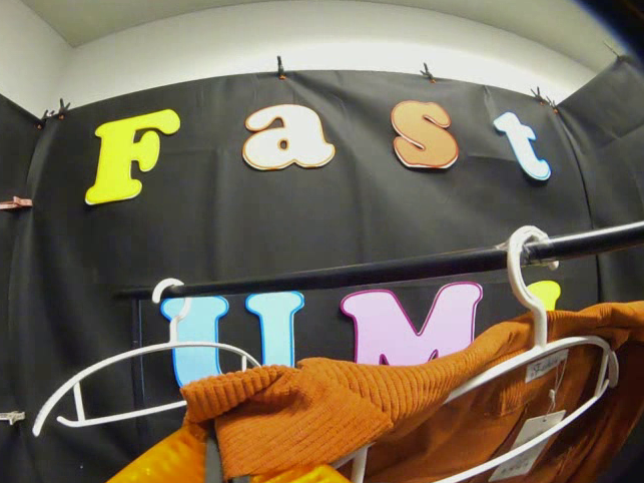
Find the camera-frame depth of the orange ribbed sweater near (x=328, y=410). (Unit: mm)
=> 107
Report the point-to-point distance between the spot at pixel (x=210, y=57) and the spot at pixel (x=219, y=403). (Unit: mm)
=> 1892
